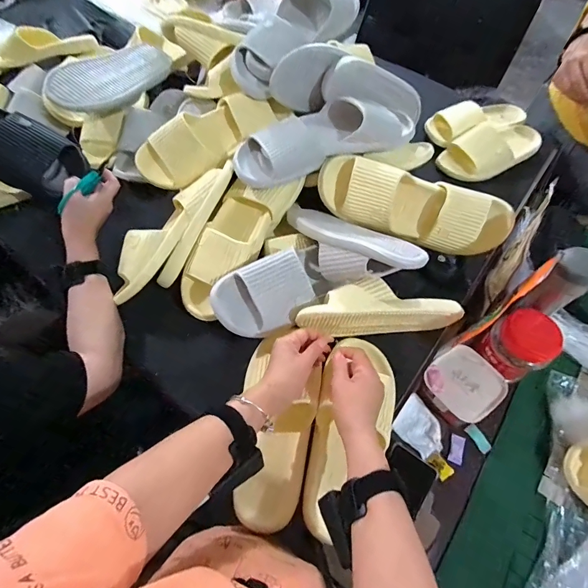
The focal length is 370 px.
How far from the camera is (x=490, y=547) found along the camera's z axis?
552 millimetres

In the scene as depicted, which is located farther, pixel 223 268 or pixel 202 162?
pixel 202 162

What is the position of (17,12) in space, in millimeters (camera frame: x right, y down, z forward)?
(-866, -882, 1143)

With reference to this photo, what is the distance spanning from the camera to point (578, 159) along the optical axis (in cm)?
81.2

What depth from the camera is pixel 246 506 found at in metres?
0.451

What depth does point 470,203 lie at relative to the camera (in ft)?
1.936

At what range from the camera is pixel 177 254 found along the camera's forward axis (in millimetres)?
580

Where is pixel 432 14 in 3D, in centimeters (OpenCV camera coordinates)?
(41.6, -83.8, 109.5)

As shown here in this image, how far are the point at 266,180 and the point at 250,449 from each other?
1.295ft

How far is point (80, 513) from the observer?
25.8 cm

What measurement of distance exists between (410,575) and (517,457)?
1.392 feet

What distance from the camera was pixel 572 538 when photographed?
21.16 inches

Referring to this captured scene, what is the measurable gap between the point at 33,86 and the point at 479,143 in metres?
0.997

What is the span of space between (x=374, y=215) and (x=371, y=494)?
40.6 centimetres

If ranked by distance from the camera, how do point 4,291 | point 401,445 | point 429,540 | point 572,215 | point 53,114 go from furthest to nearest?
point 4,291, point 572,215, point 53,114, point 401,445, point 429,540

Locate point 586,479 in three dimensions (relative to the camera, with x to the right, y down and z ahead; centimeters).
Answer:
(44.8, 28.4, 56.0)

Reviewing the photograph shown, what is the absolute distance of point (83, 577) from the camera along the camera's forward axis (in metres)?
0.230

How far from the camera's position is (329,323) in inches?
20.39

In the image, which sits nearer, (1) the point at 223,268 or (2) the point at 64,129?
(1) the point at 223,268

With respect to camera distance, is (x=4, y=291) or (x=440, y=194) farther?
(x=4, y=291)

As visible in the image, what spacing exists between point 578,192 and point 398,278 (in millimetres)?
581

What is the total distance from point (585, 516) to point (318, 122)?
29.32 inches

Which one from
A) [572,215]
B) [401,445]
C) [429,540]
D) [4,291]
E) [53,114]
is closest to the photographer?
[429,540]
